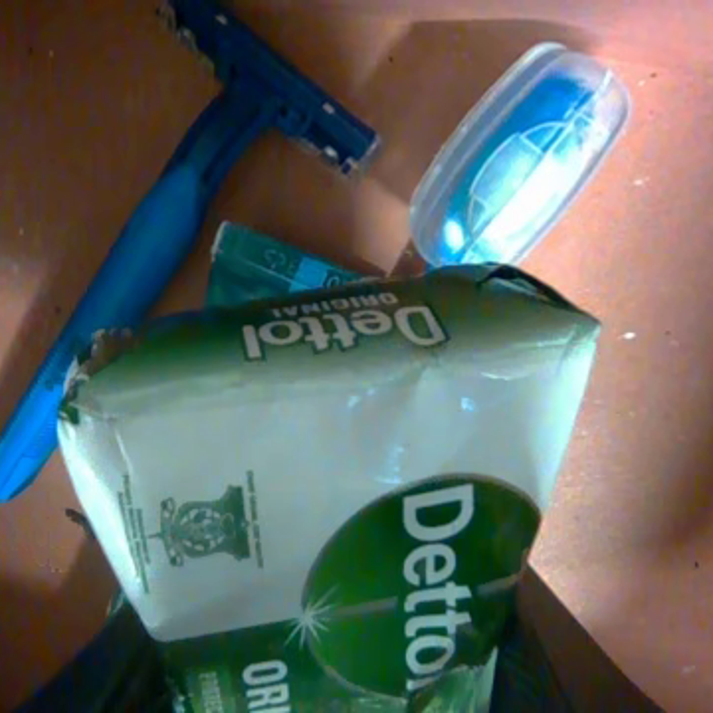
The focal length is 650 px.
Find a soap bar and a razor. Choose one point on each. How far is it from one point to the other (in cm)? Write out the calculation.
Soap bar: pixel (317, 434), depth ≈ 5.8 cm
Razor: pixel (268, 98), depth ≈ 10.8 cm
Offset in the image plane ≈ 5.1 cm
Depth offset = 10.8 - 5.8 = 5.0 cm
Straight-line distance = sqrt(offset in the image plane^2 + depth offset^2) = sqrt(5.1^2 + 5.0^2) = 7.1 cm
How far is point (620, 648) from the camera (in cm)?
13.8
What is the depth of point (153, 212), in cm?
11.5
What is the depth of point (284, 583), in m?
0.062
